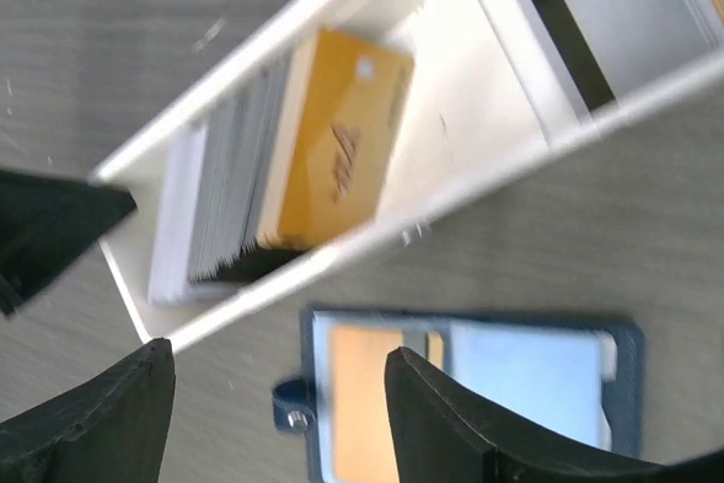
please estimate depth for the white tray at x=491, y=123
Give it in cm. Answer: Along the camera's viewing axis, the white tray is 22.9 cm out.
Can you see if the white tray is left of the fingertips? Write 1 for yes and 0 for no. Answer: 0
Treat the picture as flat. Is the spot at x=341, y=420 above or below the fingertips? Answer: The spot at x=341, y=420 appears below the fingertips in the picture.
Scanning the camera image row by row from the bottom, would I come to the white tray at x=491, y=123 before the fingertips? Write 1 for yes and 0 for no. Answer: 0.
